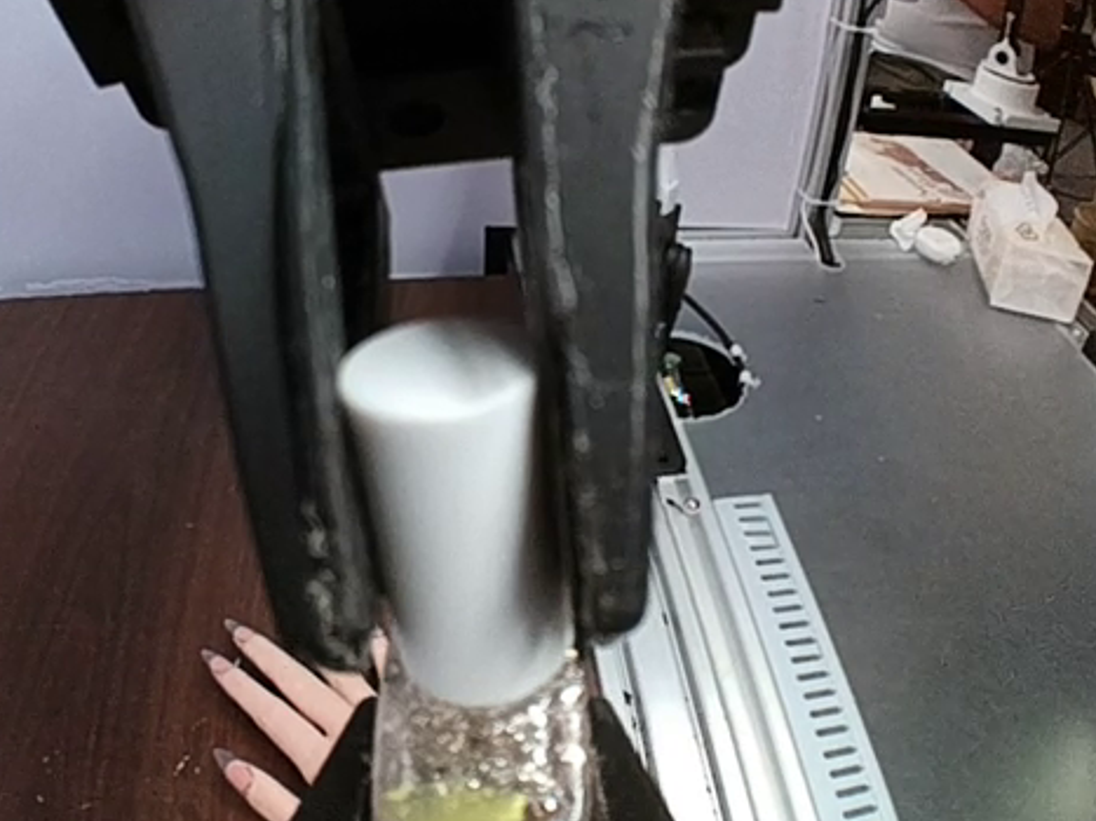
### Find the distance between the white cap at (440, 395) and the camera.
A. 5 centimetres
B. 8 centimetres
A

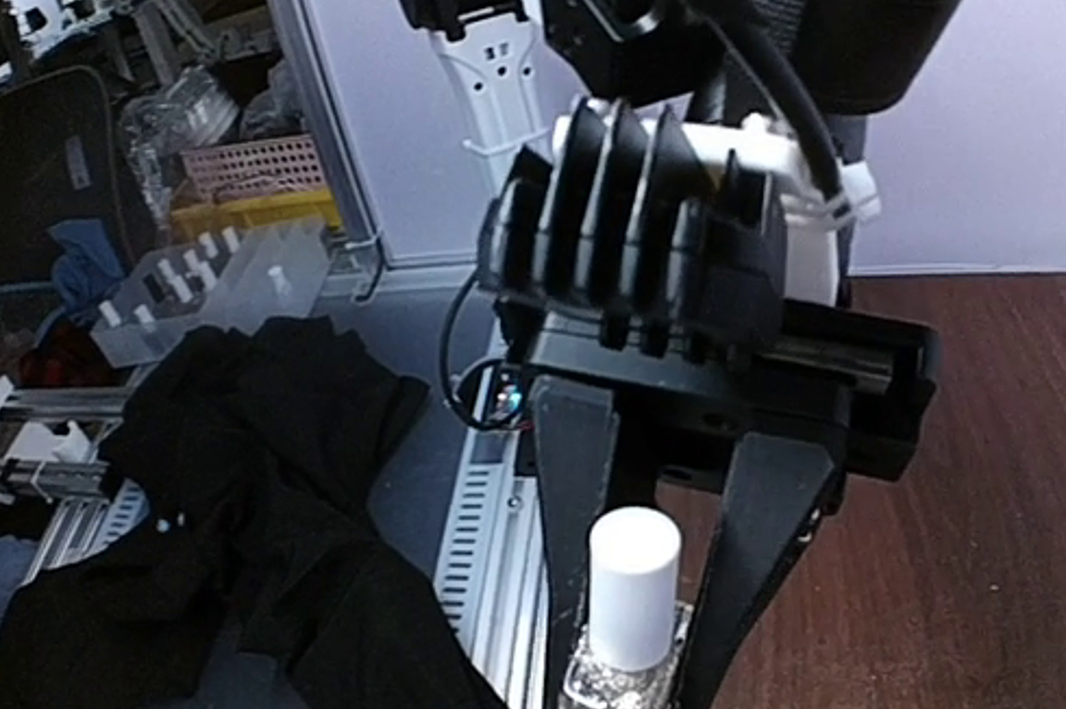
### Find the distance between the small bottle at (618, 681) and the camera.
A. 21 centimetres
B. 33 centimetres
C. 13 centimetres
C

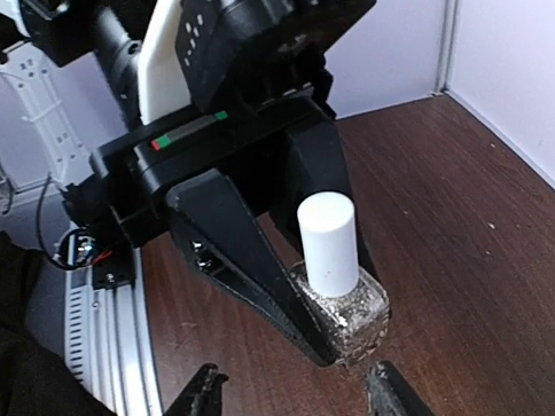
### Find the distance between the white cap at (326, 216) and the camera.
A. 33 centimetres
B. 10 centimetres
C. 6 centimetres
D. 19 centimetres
B

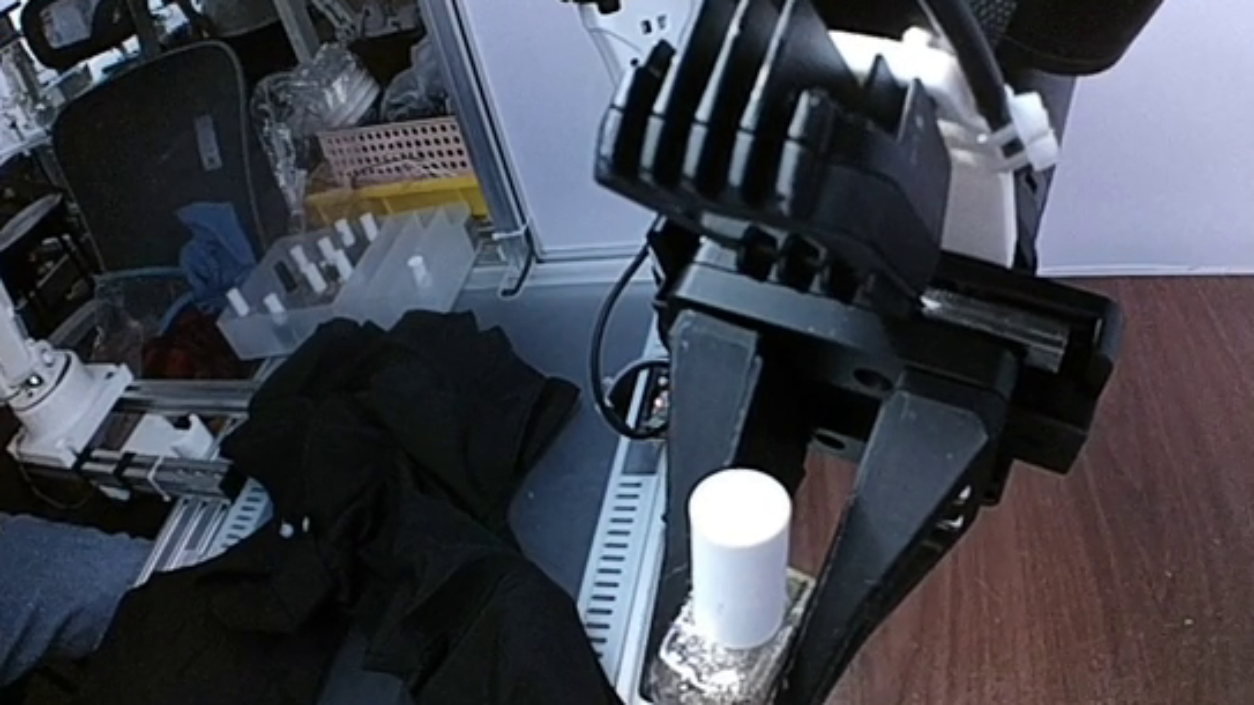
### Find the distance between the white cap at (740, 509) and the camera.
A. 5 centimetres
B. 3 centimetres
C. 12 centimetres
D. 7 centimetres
C

